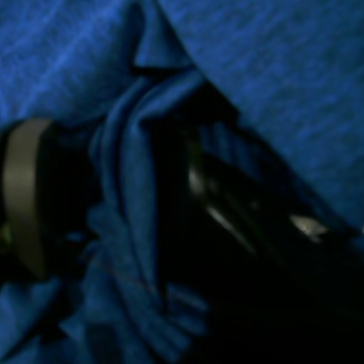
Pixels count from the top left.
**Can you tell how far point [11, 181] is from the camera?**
That's 3.1 inches.

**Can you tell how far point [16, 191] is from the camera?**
That's 3.1 inches.

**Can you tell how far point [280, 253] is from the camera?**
That's 2.7 inches.

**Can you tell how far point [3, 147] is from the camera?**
That's 3.2 inches.

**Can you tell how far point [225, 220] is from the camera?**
That's 3.1 inches.

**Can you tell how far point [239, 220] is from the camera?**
That's 3.0 inches.

